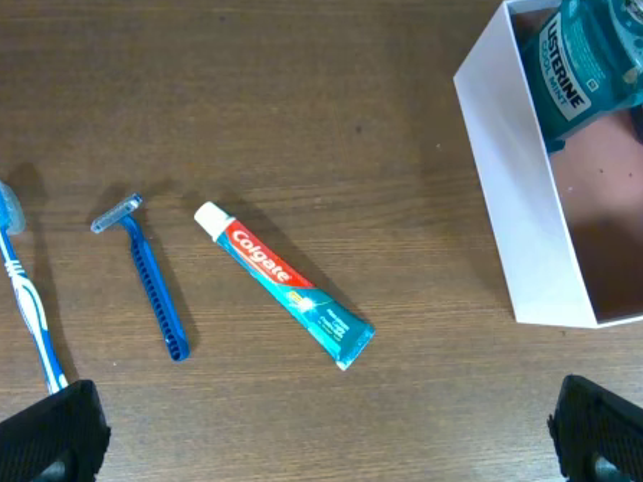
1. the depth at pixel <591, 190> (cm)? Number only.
34.3
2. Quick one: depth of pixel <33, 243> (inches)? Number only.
12.9
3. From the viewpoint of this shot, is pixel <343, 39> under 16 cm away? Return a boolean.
False
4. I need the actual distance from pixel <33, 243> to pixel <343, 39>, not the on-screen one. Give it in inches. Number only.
10.5
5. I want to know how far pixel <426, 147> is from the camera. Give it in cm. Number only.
34.5
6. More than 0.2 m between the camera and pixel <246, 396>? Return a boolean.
True
